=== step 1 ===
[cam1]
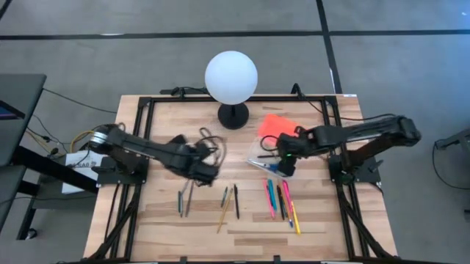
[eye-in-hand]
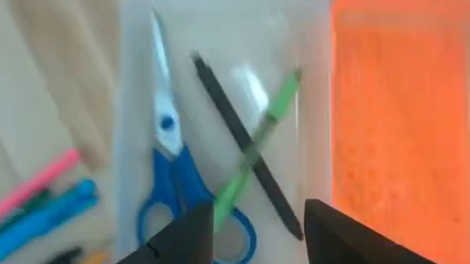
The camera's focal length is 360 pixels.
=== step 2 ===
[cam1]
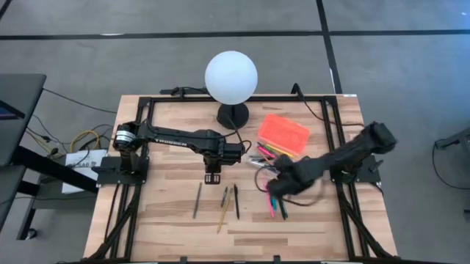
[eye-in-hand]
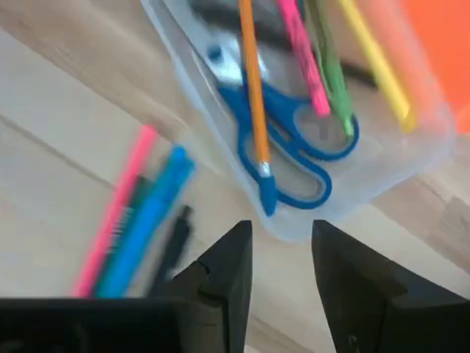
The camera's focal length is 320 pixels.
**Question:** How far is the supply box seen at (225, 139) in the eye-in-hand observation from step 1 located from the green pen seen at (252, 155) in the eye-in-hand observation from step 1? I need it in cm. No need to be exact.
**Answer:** 2

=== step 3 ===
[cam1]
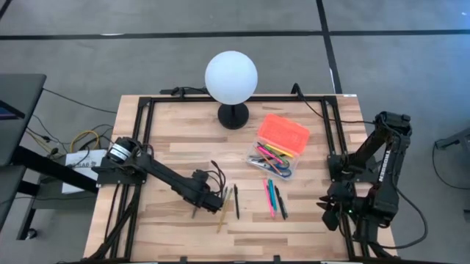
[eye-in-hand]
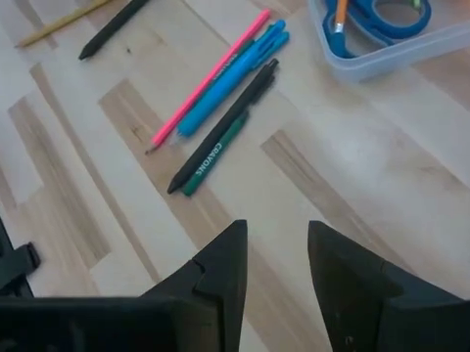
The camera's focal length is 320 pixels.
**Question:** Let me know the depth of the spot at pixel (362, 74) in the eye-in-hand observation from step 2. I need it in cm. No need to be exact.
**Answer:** 21

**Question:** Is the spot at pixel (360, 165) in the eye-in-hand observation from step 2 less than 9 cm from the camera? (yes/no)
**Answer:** no

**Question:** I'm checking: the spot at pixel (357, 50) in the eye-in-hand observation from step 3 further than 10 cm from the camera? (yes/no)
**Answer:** yes

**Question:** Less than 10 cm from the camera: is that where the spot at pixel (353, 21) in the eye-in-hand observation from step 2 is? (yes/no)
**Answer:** no

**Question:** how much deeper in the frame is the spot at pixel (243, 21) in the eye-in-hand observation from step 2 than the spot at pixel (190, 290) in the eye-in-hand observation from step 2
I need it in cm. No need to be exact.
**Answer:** 13

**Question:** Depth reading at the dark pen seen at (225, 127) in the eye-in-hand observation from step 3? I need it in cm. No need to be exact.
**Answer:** 27

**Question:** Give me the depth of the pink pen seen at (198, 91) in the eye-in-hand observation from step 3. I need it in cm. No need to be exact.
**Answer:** 28

